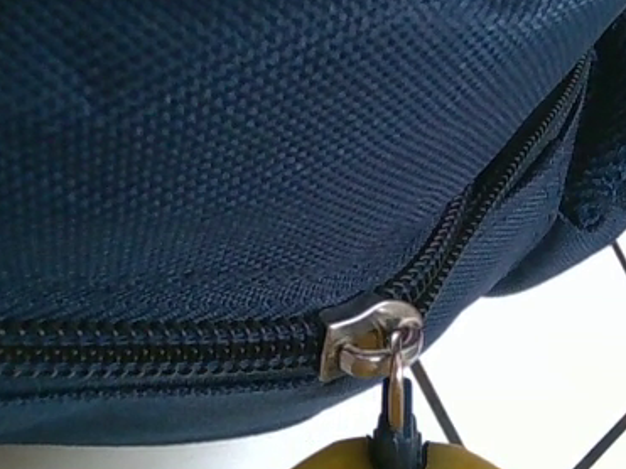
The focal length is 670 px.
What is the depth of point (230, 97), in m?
0.06
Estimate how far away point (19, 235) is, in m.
0.06
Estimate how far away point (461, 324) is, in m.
0.19
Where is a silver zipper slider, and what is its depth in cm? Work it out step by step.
Location: (373, 334)
Edges: (326, 339), (422, 339)
Apparent size = 422 − 326 = 96 px
True size ≈ 1.3 cm
Distance from the camera = focal length × true size ÷ apparent size = 670 × 1.3 ÷ 96 = 9.1 cm
